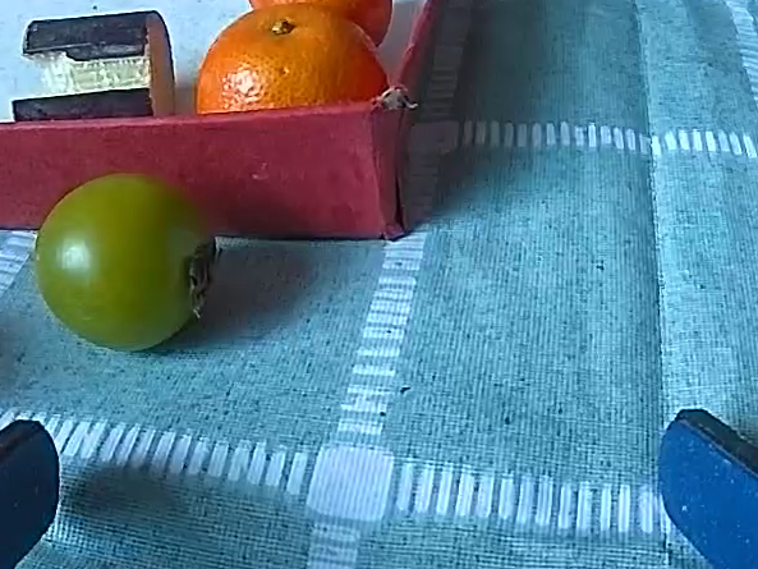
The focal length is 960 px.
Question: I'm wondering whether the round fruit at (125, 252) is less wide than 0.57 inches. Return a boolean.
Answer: false

